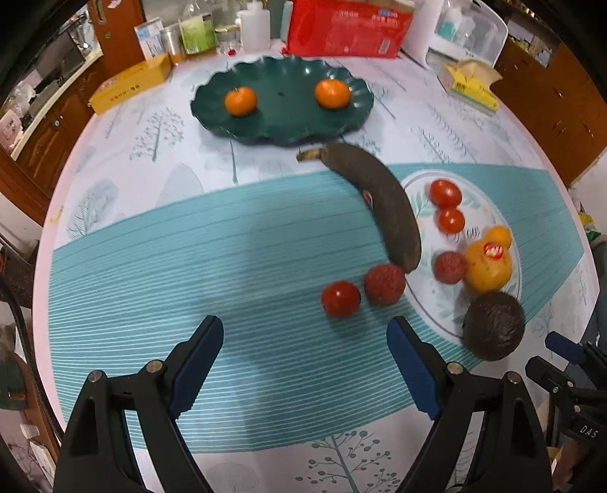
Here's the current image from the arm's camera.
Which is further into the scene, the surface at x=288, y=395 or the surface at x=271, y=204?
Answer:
surface at x=271, y=204
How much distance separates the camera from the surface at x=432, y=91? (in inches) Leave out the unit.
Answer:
13.0
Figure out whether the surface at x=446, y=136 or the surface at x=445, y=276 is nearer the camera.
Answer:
surface at x=445, y=276
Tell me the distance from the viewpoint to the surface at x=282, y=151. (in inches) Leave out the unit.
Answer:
9.1
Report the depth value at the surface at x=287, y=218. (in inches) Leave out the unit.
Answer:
7.9
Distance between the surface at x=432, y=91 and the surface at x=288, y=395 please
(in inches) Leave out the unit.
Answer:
21.6
